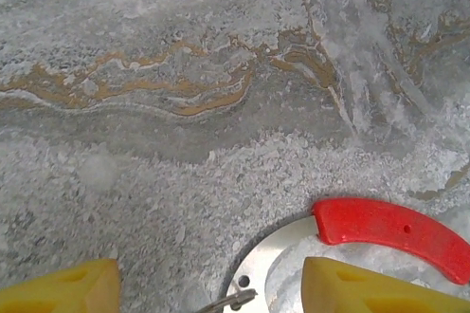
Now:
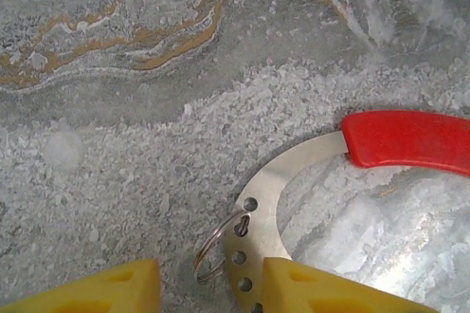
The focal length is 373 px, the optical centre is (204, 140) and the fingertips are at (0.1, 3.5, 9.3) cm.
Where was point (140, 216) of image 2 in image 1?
[158, 243]
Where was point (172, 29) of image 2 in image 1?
[209, 86]
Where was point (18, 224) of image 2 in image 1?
[43, 235]
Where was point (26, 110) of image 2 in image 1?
[70, 129]
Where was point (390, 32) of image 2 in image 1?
[367, 124]
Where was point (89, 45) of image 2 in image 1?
[138, 83]
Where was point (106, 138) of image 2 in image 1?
[139, 167]
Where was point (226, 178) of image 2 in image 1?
[235, 220]
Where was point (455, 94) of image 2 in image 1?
[404, 180]
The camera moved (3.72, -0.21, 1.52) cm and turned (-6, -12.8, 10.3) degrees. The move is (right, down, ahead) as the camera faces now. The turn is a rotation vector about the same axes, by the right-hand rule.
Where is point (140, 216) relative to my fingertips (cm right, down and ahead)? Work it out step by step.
Match in image 1: (158, 243)
Lens distortion: small
Corrected for the turn = (158, 243) rotated by (6, 12.8, -10.3) degrees = (257, 201)
Disparity in x = 257 - 140 = 117 px
Pixels from centre = 257 - 204 = 53 px
Depth = (focal length · move right - pixels from centre · move ahead) / disparity = (373 · 3.72 - 53 · 1.52) / 117 = (1387.56 - 80.56) / 117 = 1307 / 117 = 11.2 cm
Right of the camera = (x - centre x) · depth / focal length = (140 - 204) · 11.2 / 373 = -1.9 cm
Down from the camera = (y - centre y) · depth / focal length = (216 - 140) · 11.2 / 373 = 2.3 cm
From the fingertips = (right, down, depth) - fingertips = (-1.9, 2.3, 11.2) - (0.1, 3.5, 9.3) = (-2.0, -1.2, 1.9) cm
Between the fingers? no
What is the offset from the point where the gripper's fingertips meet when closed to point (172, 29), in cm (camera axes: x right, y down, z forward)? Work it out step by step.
Match in image 1: (209, 86)
Lens distortion: small
Corrected for the turn = (209, 86) rotated by (6, 12.8, -10.3) degrees = (281, 36)
Disparity in x = 281 - 172 = 109 px
Pixels from centre = 281 - 204 = 77 px
Depth = (focal length · move right - pixels from centre · move ahead) / disparity = (373 · 3.72 - 77 · 1.52) / 109 = (1387.56 - 117.04) / 109 = 1270.52 / 109 = 11.7 cm
Right of the camera = (x - centre x) · depth / focal length = (172 - 204) · 11.7 / 373 = -1.0 cm
Down from the camera = (y - centre y) · depth / focal length = (29 - 140) · 11.7 / 373 = -3.5 cm
From the fingertips = (right, down, depth) - fingertips = (-1.0, -3.5, 11.7) - (0.1, 3.5, 9.3) = (-1.1, -7.0, 2.4) cm
Between the fingers? no
